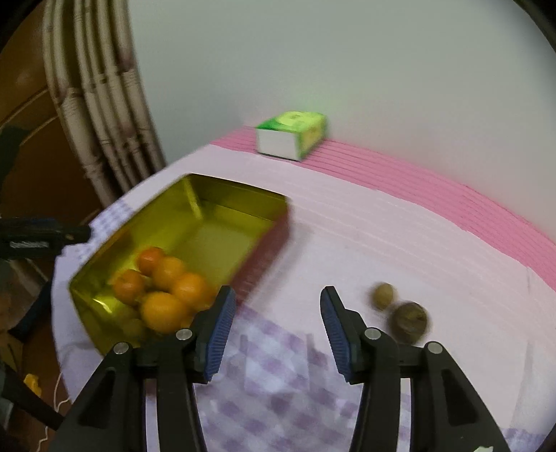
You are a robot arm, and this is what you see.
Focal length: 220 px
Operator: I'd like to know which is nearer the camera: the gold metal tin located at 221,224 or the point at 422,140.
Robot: The gold metal tin located at 221,224
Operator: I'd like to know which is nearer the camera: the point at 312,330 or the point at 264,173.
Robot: The point at 312,330
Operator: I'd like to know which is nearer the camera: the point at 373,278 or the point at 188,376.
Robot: The point at 188,376
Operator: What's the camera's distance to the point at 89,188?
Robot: 77.1 cm
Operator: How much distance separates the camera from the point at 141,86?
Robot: 76.0 cm
